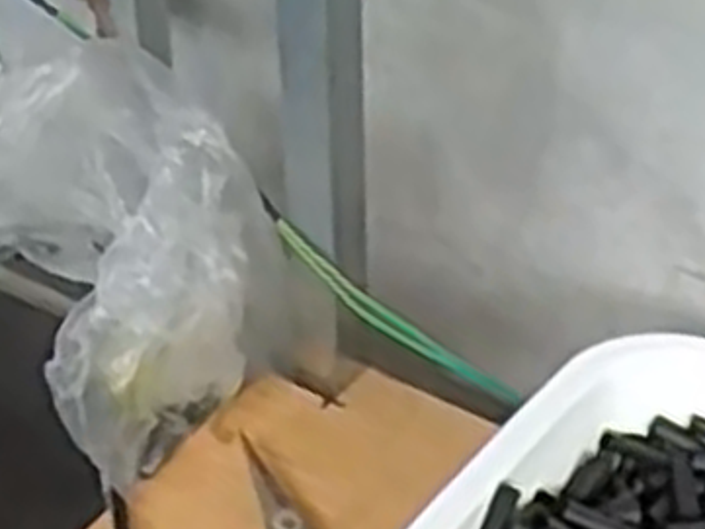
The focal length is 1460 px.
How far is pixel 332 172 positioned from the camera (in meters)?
0.602

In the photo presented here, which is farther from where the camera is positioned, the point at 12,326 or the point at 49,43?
the point at 12,326

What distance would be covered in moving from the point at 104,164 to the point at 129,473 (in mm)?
133

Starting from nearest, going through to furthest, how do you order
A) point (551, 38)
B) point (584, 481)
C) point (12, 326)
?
point (584, 481), point (551, 38), point (12, 326)

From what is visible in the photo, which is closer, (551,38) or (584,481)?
(584,481)

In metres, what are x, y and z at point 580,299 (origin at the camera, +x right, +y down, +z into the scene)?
(0.102, 0.015, 0.675)

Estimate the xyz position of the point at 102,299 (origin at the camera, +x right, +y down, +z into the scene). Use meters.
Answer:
(-0.105, 0.015, 0.611)

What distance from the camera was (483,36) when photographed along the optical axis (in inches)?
25.12

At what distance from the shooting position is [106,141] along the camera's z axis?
24.37 inches

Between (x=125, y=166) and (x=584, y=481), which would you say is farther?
(x=125, y=166)

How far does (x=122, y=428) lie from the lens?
2.034 feet

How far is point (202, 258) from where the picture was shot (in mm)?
621

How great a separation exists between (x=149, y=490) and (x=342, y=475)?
0.083 meters

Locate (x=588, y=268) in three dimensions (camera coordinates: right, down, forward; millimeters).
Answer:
(104, 1, 665)

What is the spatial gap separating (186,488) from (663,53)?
0.882 feet

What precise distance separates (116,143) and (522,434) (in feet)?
0.711

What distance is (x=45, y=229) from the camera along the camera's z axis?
2.287 feet

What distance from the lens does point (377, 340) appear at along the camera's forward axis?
67.1 centimetres

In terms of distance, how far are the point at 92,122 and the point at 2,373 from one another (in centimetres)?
18.1

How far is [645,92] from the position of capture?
1.996 feet

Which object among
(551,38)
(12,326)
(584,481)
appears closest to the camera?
(584,481)

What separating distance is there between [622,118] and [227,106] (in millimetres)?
215

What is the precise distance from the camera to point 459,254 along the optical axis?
0.715m
